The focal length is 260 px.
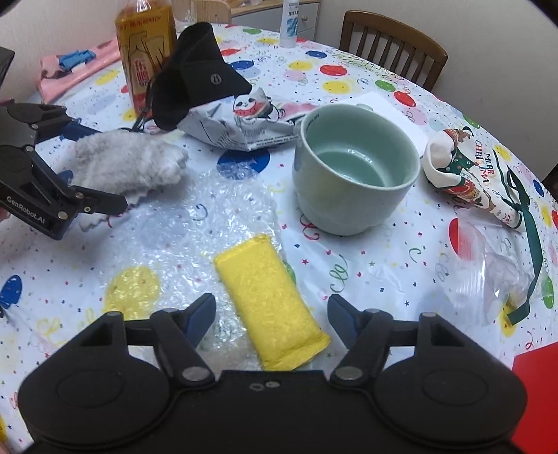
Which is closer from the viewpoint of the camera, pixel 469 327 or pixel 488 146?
pixel 469 327

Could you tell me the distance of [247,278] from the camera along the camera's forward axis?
6.56 inches

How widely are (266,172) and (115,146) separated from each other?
147 millimetres

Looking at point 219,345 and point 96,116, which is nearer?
point 219,345

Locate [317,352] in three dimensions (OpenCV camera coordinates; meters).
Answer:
(0.026, 0.068, 0.143)

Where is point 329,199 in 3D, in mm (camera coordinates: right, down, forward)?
(36, -25, 165)

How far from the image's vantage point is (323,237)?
0.681ft

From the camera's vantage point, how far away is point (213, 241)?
0.656 ft

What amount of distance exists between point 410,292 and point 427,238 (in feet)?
0.204

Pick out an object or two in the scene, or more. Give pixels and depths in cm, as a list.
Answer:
- bubble wrap (223, 217): 21.2 cm
- yellow sponge (270, 300): 15.7 cm

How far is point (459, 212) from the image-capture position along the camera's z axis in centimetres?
23.4

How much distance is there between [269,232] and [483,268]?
222mm

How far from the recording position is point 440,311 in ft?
0.590

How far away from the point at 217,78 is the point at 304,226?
199 millimetres

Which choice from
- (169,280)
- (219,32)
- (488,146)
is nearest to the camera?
(169,280)

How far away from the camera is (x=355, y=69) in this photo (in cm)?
37.4

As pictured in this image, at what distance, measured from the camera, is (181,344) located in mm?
68

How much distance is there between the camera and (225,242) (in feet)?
0.657
